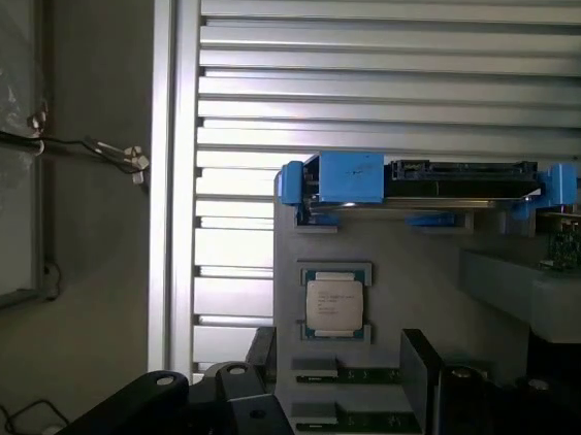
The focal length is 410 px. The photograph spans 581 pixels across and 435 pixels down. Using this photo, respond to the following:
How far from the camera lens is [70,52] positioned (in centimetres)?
114.2

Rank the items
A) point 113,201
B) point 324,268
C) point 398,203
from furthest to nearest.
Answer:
1. point 113,201
2. point 324,268
3. point 398,203

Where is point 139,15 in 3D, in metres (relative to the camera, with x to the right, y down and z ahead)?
(-0.411, -0.551, 1.125)

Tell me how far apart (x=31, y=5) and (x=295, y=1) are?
41.84 inches

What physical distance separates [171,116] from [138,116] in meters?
0.880

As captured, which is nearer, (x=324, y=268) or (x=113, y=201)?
(x=324, y=268)

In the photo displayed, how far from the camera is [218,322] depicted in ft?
1.086

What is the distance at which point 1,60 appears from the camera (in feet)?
3.333

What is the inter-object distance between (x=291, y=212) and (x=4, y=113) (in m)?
1.018

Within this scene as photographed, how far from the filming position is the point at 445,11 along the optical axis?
314 mm

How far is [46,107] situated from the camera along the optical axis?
3.640 ft

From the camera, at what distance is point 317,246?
0.315 m

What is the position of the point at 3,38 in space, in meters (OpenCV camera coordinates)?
(-0.706, -0.441, 1.025)

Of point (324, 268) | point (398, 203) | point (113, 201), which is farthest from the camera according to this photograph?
point (113, 201)

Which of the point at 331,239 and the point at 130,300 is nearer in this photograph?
the point at 331,239

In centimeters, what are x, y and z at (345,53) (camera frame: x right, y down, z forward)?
(4.3, -13.0, 32.1)

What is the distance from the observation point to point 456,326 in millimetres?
309

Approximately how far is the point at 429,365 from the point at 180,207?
259mm

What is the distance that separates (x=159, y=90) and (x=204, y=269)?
0.148 m

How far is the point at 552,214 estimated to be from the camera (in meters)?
0.260

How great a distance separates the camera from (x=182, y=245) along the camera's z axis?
0.330 metres

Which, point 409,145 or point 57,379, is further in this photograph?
point 57,379

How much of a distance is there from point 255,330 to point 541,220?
226mm
